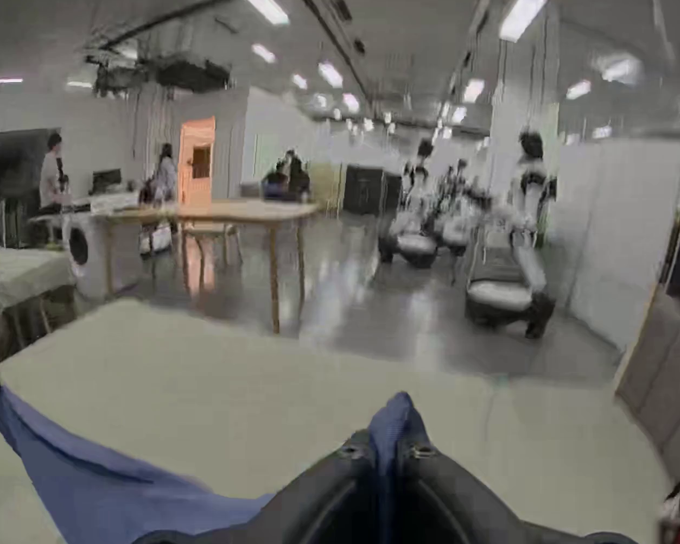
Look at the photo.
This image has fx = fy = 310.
Who's closer to the camera, the spot at pixel [190, 415] or the spot at pixel [491, 157]? Reply in plain English.
The closer one is the spot at pixel [190, 415].

What's the 3D distance the spot at pixel [420, 207] to the spot at pixel [161, 250]? [feet] Reply in plain English.
Roughly 11.1 feet.

How far is the spot at pixel [617, 318] located from the spot at pixel [190, 415]? [feet] Reply in plain English.
roughly 9.4 feet

From the camera, how far is the spot at pixel [420, 207]? [feet] Reply in plain English.
Roughly 11.5 feet.

From where this photo was taken, how far away is the spot at pixel [175, 301]? [feet] Reply in plain English.
The depth is 7.9 feet.

Is the spot at pixel [161, 250] in front of the spot at pixel [337, 338], as seen from the camera?
No.

